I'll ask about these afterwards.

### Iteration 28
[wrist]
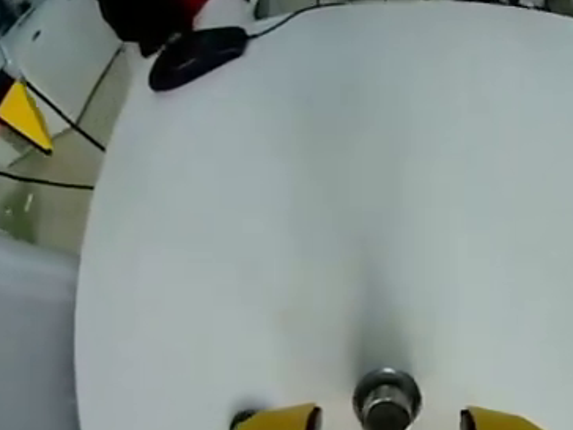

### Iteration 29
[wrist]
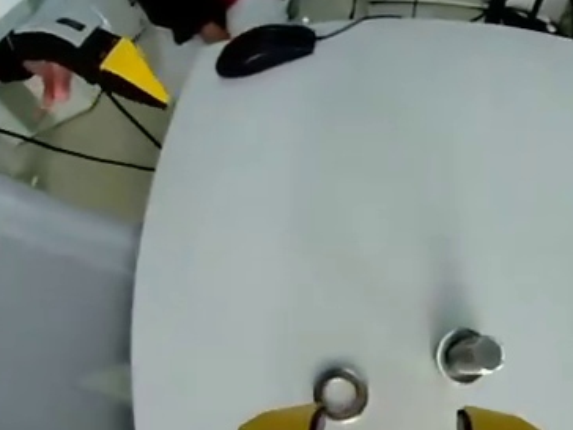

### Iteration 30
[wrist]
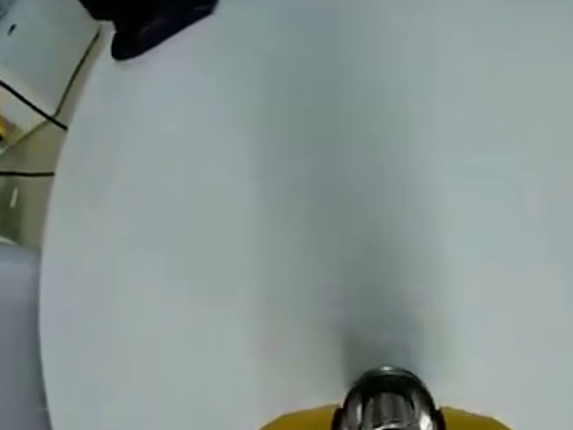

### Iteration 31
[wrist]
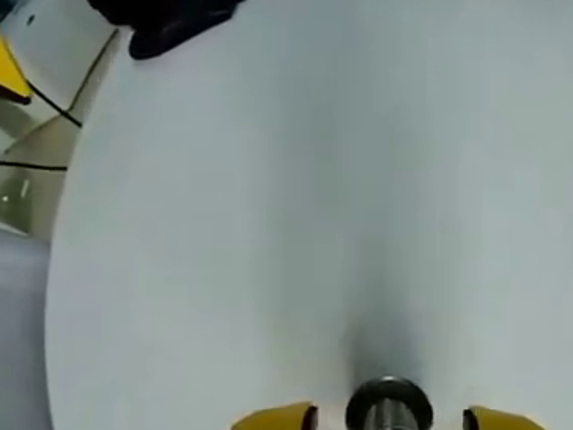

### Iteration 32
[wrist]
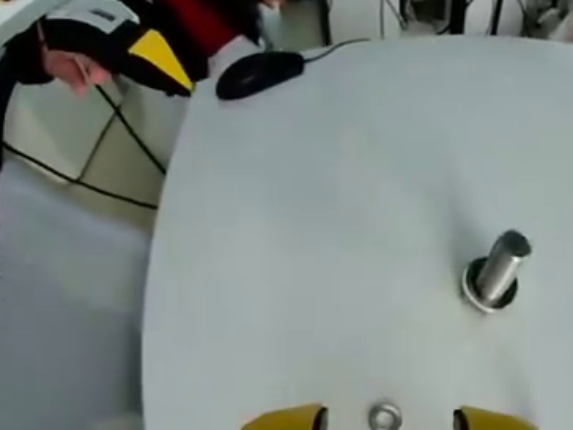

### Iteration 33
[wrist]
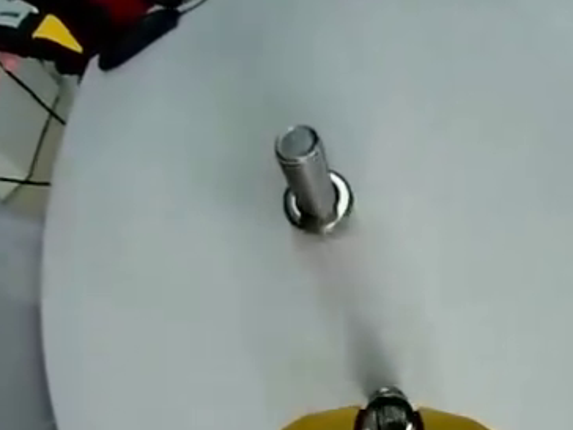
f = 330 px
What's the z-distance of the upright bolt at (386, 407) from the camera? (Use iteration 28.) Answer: 0.099m
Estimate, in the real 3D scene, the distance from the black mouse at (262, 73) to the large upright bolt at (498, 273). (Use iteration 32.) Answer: 0.330m
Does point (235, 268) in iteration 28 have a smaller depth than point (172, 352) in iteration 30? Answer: No
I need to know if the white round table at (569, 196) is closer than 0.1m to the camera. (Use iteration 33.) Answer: No
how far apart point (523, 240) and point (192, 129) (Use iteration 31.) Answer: 0.212m
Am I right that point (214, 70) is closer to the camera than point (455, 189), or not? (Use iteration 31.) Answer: No
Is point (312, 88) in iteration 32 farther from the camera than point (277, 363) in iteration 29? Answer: Yes
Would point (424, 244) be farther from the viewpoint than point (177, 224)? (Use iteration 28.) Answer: No
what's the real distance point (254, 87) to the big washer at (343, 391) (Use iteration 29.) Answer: 0.289m
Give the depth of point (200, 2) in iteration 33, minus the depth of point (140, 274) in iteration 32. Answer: 0.081m
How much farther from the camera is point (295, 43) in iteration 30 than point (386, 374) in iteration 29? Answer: 0.029m
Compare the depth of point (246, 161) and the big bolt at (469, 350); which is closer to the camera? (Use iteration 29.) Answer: The big bolt at (469, 350)
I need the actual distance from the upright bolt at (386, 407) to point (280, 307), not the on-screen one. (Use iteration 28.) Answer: 0.102m
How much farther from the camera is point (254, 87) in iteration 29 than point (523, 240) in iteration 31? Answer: 0.193m
